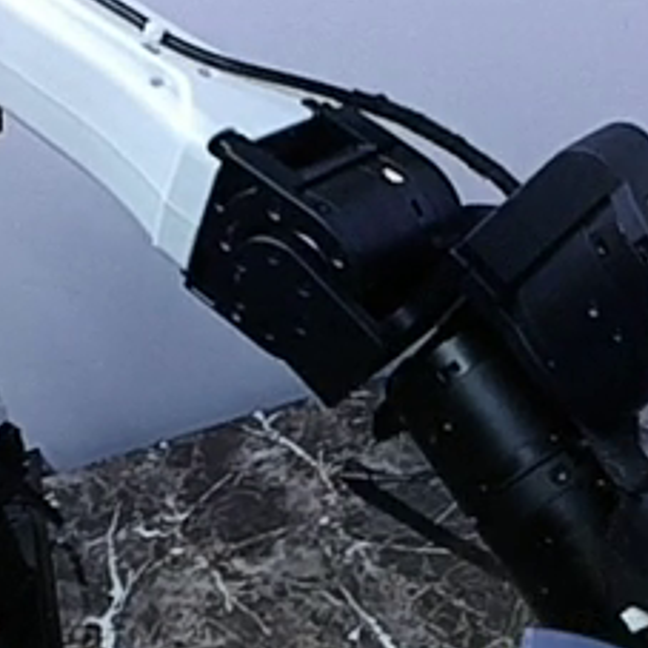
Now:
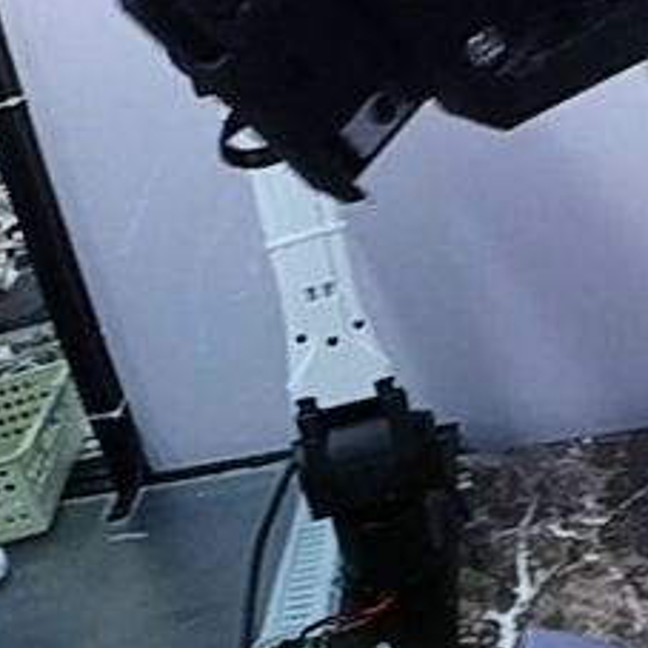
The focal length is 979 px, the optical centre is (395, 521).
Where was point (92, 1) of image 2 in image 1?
out of view
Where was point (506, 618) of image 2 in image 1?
[104, 620]
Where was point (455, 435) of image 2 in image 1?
[38, 460]
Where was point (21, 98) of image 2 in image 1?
out of view
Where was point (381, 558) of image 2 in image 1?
out of view
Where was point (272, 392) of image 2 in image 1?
out of view
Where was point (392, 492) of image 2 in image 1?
out of view
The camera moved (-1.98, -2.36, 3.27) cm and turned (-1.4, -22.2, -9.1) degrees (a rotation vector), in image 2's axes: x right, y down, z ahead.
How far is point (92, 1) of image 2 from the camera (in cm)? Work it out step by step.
Match in image 1: out of view, so can't triangulate
Depth ≈ 65.1 cm
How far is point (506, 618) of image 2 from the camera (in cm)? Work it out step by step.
Match in image 1: (104, 620)
Lens distortion: too large to triangulate
Depth ≈ 61.2 cm
